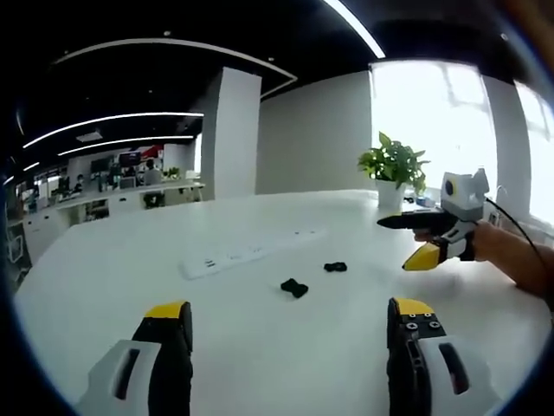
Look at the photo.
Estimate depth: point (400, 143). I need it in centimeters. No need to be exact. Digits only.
76

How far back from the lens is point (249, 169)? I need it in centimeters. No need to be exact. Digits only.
260

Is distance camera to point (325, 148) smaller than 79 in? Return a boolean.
False

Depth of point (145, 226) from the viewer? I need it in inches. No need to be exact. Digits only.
16

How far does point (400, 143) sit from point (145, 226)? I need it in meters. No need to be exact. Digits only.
1.13

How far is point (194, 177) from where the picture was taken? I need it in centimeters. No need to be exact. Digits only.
394

